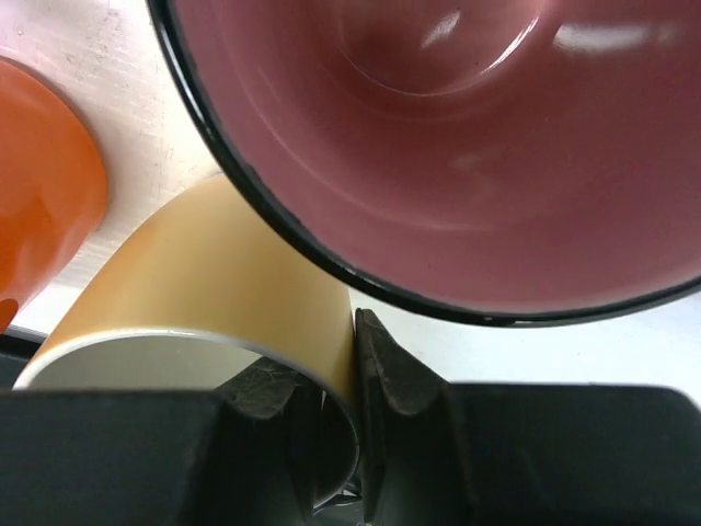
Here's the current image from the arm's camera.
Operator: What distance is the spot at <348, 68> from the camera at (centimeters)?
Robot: 13.9 cm.
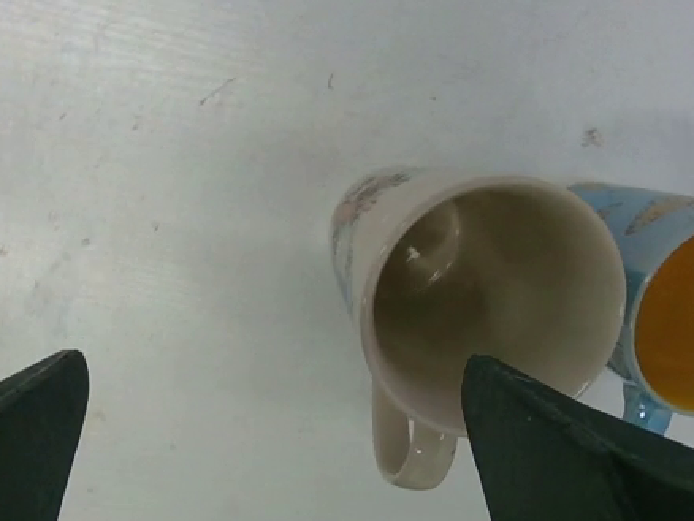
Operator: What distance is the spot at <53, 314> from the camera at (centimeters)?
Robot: 32.2 cm.
